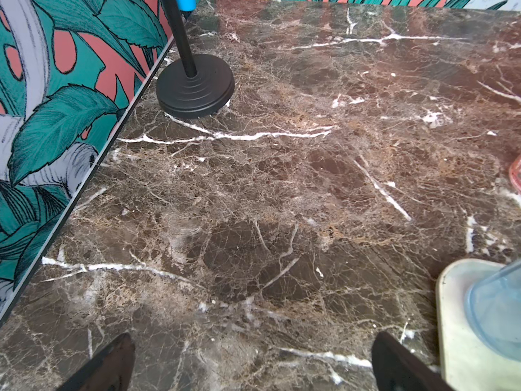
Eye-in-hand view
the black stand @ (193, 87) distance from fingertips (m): 0.324
